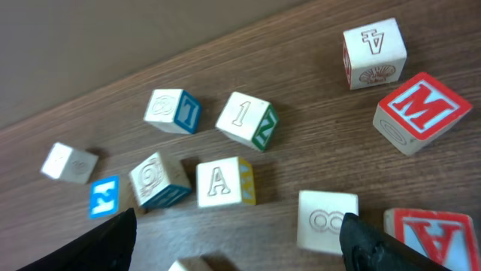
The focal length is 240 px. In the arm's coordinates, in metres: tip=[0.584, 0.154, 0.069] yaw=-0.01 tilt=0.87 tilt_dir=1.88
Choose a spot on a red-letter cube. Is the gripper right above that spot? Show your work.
Red-letter cube: pixel (418, 112)
Going straight down, the gripper lands at: (279, 228)
Offset right in the image: about 0.084 m
Offset up in the image: about 0.057 m
Image right, in the arm's axes = (cos(yaw), sin(yaw)) = (cos(-0.01), sin(-0.01)) = (1.000, -0.010)
Image up, in the arm's axes = (-sin(yaw), cos(yaw)) = (0.010, 1.000)
Move = offset right * image right + offset up * image up = 0.084 * (1.000, -0.010) + 0.057 * (0.010, 1.000) = (0.085, 0.056) m
Target = tip + move = (0.584, 0.154) + (0.085, 0.056) = (0.669, 0.210) m
Distance to move = sqrt(0.085^2 + 0.056^2) = 0.102 m
Lined up (within 0.02 m)? 0.102 >= 0.02, so no
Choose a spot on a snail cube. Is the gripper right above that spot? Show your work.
Snail cube: pixel (374, 56)
Going straight down, the gripper lands at: (279, 228)
Offset right in the image: about 0.071 m
Offset up in the image: about 0.099 m
Image right, in the arm's axes = (cos(yaw), sin(yaw)) = (cos(-0.01), sin(-0.01)) = (1.000, -0.010)
Image up, in the arm's axes = (-sin(yaw), cos(yaw)) = (0.010, 1.000)
Move = offset right * image right + offset up * image up = 0.071 * (1.000, -0.010) + 0.099 * (0.010, 1.000) = (0.072, 0.098) m
Target = tip + move = (0.584, 0.154) + (0.072, 0.098) = (0.656, 0.252) m
Distance to move = sqrt(0.072^2 + 0.098^2) = 0.122 m
Lined up (within 0.02 m)? 0.122 >= 0.02, so no
